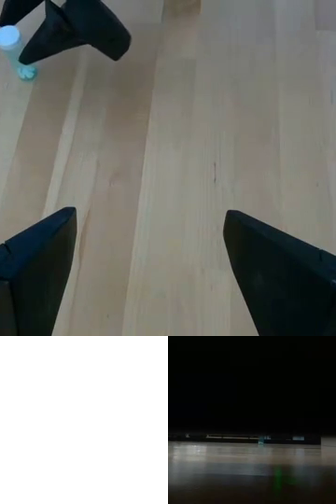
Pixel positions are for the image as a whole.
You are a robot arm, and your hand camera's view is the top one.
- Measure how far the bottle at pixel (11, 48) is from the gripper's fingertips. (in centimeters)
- 27.8 centimeters.
